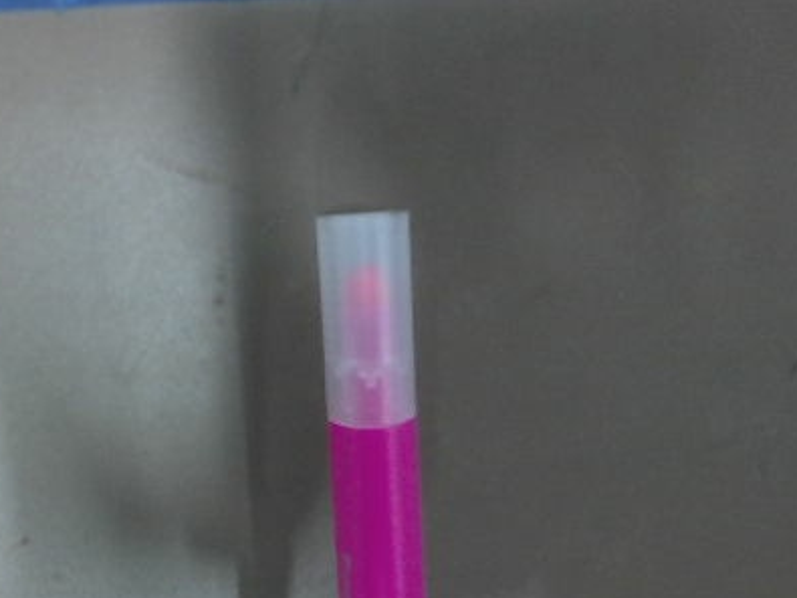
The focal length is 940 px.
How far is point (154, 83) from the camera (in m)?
0.162
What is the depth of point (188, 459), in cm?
17.3
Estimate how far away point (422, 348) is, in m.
0.169
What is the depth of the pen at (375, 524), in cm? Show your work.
Real span ~ 1.5 cm
Edge pixels: (336, 526), (421, 522)
Span in pixels = sqrt((421 - 336)**2 + (526 - 522)**2) = 85 px
Distance from the camera = focal length * real span / span in pixels = 940 * 1.5 / 85 = 16.6 cm
